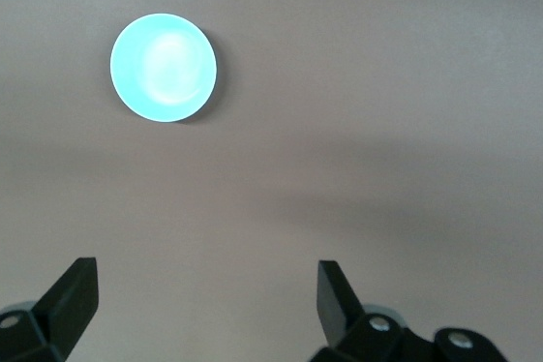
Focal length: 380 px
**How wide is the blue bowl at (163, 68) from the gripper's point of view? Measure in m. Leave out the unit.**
0.124

